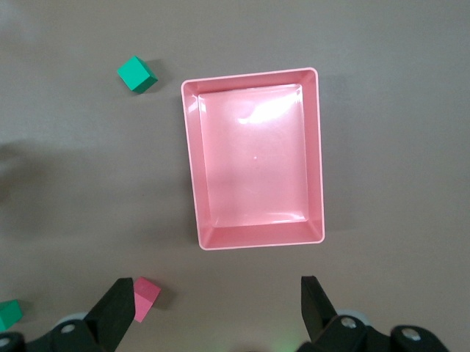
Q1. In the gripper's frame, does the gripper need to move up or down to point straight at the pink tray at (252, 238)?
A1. You'd move down.

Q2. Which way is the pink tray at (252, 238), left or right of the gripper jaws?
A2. That's right.

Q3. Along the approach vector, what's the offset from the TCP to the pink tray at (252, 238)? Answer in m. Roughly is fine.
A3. The pink tray at (252, 238) is 0.40m ahead.

